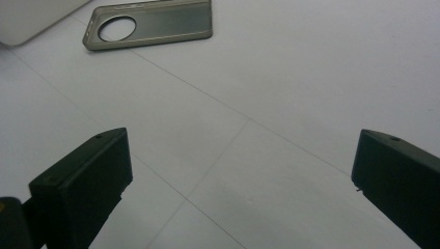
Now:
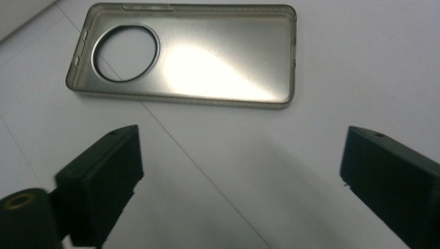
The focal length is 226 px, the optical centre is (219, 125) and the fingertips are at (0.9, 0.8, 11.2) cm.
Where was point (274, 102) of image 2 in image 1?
[201, 33]
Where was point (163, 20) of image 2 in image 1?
[138, 12]
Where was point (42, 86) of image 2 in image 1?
[64, 51]
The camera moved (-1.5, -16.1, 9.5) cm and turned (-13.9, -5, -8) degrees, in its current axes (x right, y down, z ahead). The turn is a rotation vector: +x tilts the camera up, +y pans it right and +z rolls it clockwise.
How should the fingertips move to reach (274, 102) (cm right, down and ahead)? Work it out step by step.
Same point in image 1: (201, 33)
Lens distortion: small
With the camera's turn undone = (201, 33) rotated by (13.9, 5, 8) degrees = (239, -40)
Disparity in y = -40 - 102 = -142 px
Pixels from centre = -40 - 125 = -165 px
Depth = (focal length * move down - pixels from centre * move ahead) / disparity = (226 * (-16.1) - (-165) * 9.5) / (-142) = (-3638.6 - (-1567.5)) / (-142) = -2071.1 / (-142) = 14.6 cm
Right of the camera = (x - centre x) * depth / focal length = (274 - 219) * 14.6 / 226 = 3.6 cm
Down from the camera = (y - centre y) * depth / focal length = (102 - 125) * 14.6 / 226 = -1.5 cm
From the fingertips = (right, down, depth) - fingertips = (3.6, -1.5, 14.6) - (0.9, 0.8, 11.2) = (2.7, -2.3, 3.4) cm
Between the fingers? no
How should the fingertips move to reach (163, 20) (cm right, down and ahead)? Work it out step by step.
Same point in image 1: (138, 12)
Lens distortion: small
With the camera's turn undone = (138, 12) rotated by (13.9, 5, 8) degrees = (170, -74)
Disparity in y = -74 - 20 = -94 px
Pixels from centre = -74 - 125 = -199 px
Depth = (focal length * move down - pixels from centre * move ahead) / disparity = (226 * (-16.1) - (-199) * 9.5) / (-94) = (-3638.6 - (-1890.5)) / (-94) = -1748.1 / (-94) = 18.6 cm
Right of the camera = (x - centre x) * depth / focal length = (163 - 219) * 18.6 / 226 = -4.6 cm
Down from the camera = (y - centre y) * depth / focal length = (20 - 125) * 18.6 / 226 = -8.6 cm
From the fingertips = (right, down, depth) - fingertips = (-4.6, -8.6, 18.6) - (0.9, 0.8, 11.2) = (-5.5, -9.4, 7.4) cm
Between the fingers? no
